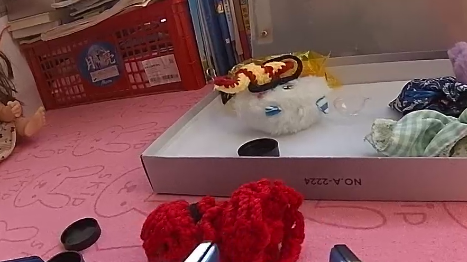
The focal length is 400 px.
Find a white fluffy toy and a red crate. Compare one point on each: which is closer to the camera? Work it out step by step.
White fluffy toy: pixel (277, 100), depth ~ 33.7 cm
Red crate: pixel (143, 50), depth ~ 55.2 cm
Compare the depths: 33.7 < 55.2
Closer to the camera: white fluffy toy
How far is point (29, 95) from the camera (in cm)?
64.1
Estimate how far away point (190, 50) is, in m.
0.527
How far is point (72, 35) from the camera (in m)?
0.578
